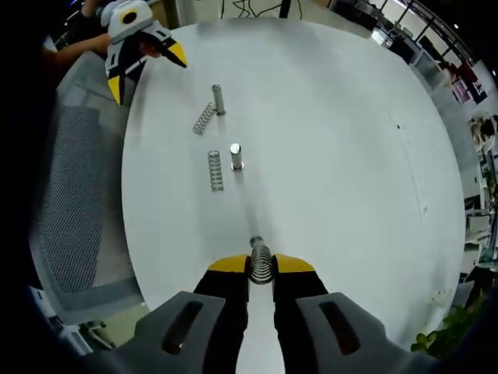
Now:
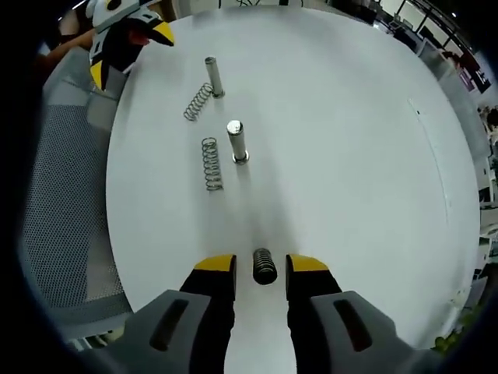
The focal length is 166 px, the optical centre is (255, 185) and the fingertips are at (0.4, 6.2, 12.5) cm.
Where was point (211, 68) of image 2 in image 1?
[216, 93]
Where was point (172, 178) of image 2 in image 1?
[183, 180]
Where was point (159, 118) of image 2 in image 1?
[170, 129]
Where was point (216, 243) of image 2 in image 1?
[217, 240]
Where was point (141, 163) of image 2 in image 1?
[155, 167]
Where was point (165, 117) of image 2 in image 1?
[175, 128]
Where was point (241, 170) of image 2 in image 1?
[238, 176]
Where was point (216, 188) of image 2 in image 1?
[219, 189]
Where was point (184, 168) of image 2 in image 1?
[193, 173]
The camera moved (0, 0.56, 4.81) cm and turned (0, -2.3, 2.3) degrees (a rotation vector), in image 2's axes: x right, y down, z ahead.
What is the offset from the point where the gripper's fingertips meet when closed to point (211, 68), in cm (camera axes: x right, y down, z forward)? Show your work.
In image 1: (216, 93)
Lens distortion: too large to triangulate
Estimated depth ≈ 13.3 cm
Right of the camera ≈ -4.4 cm
Down from the camera ≈ -11.9 cm
From the fingertips = (right, down, depth) - fingertips = (-4.4, -11.9, 13.3) - (0.4, 6.2, 12.5) = (-4.8, -18.1, 0.8) cm
Between the fingers? no
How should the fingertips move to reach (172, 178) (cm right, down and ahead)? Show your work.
In image 1: (183, 180)
Lens distortion: too large to triangulate
Estimated depth ≈ 15.9 cm
Right of the camera ≈ -8.7 cm
Down from the camera ≈ -0.8 cm
From the fingertips = (right, down, depth) - fingertips = (-8.7, -0.8, 15.9) - (0.4, 6.2, 12.5) = (-9.1, -7.0, 3.4) cm
Between the fingers? no
